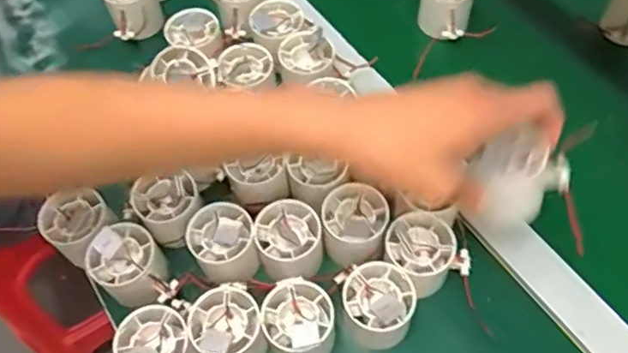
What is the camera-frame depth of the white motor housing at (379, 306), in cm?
45.5
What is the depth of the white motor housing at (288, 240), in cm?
48.7
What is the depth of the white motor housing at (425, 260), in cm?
47.2
